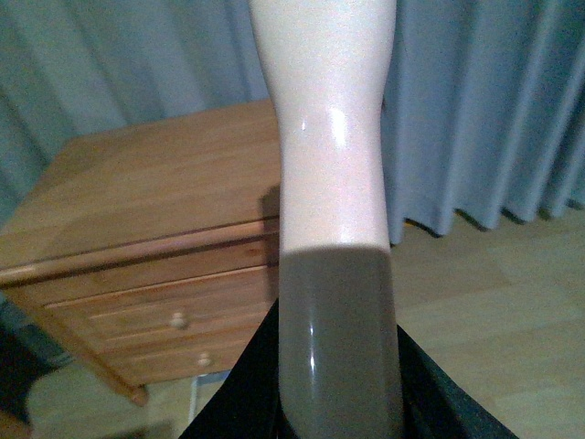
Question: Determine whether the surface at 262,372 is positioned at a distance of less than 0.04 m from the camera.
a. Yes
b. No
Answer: b

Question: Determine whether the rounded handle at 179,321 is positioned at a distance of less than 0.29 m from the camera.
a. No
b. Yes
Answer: a

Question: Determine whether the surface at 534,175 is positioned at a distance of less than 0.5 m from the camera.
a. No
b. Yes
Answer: a

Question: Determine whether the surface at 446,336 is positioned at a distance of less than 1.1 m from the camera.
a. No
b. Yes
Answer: b

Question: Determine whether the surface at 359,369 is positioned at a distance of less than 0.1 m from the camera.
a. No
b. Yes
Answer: b

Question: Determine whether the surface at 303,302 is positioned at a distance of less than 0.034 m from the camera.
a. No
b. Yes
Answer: a

